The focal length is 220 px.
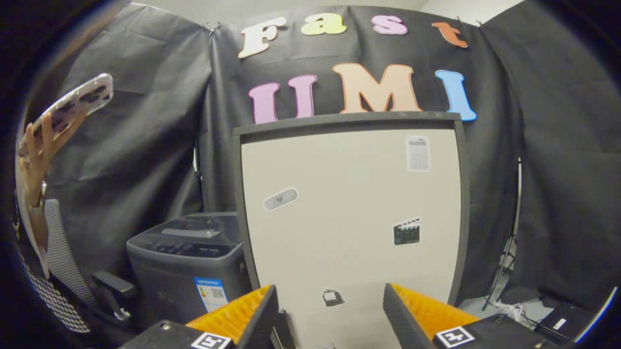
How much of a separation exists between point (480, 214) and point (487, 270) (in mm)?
344

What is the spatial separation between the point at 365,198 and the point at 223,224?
19.84 inches

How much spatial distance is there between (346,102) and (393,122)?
474mm

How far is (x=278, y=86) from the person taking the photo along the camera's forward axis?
2.740 ft

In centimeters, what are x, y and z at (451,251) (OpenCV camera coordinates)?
(25.1, 15.2, 30.5)

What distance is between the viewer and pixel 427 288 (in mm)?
307

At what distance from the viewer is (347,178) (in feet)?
1.119

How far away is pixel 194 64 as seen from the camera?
0.842 m

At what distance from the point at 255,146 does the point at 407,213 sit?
0.942 ft

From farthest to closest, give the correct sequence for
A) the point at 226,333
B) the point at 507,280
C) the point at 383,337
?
the point at 507,280
the point at 383,337
the point at 226,333

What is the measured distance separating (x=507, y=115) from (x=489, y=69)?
31.2 centimetres

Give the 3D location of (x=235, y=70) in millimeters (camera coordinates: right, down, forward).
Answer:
(-366, -574, 883)

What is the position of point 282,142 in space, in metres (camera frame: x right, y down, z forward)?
(-0.048, -0.062, 0.360)

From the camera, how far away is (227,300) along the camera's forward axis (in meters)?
0.378

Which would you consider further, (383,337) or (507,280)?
(507,280)

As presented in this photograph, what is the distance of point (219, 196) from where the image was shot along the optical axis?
0.869 meters

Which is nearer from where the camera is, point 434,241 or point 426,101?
point 434,241

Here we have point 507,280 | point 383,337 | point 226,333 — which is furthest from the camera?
point 507,280

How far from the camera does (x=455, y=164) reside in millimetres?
317

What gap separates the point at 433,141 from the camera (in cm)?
32.3

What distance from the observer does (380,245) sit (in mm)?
327

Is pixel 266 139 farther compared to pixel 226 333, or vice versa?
pixel 266 139

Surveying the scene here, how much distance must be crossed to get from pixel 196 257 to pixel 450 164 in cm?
54.6
